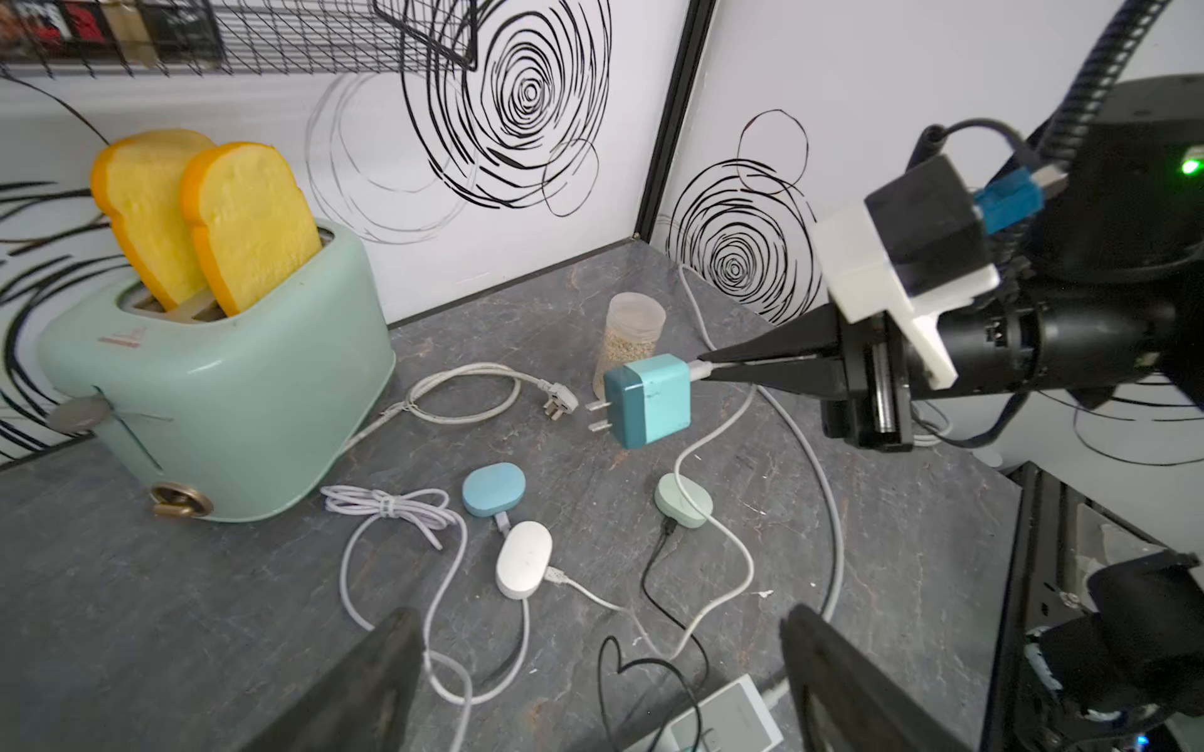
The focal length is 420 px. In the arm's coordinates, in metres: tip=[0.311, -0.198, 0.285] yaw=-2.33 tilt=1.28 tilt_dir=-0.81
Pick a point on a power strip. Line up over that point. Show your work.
Power strip: pixel (737, 722)
Where the gripper would land: below the picture
Offset right in the picture: about 0.148 m
Offset up in the picture: about 0.025 m
Picture right, in the arm's axes = (cos(yaw), sin(yaw)) = (cos(-2.33), sin(-2.33)) = (-0.688, -0.725)
Picture up, in the arm's axes = (-sin(yaw), cos(yaw)) = (0.725, -0.688)
Move = offset right * picture right + offset up * picture up = 0.148 * (-0.688, -0.725) + 0.025 * (0.725, -0.688) = (-0.084, -0.124) m
Goal = tip + move = (0.311, -0.198) + (-0.084, -0.124) = (0.227, -0.322) m
Length of the move = sqrt((-0.084)^2 + (-0.124)^2) = 0.150 m
Already lined up (within 0.02 m)? 0.150 >= 0.02, so no
